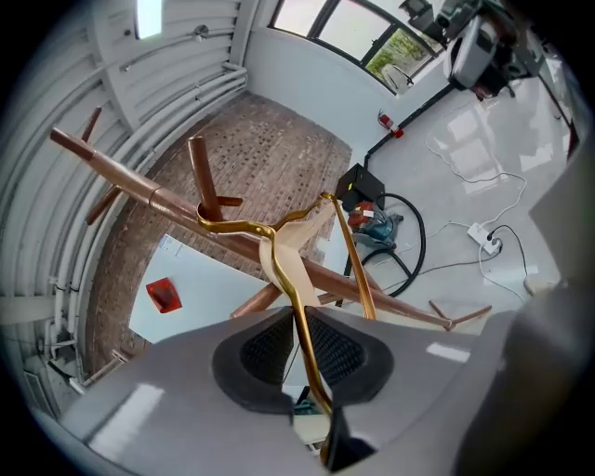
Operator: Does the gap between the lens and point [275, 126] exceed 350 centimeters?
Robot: No
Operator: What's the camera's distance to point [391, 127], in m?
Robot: 1.473
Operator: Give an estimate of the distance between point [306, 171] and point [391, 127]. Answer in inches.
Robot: 57.3
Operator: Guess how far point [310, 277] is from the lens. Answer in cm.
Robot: 17.9
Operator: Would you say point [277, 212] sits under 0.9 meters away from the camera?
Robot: No
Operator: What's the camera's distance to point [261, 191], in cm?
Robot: 140.0
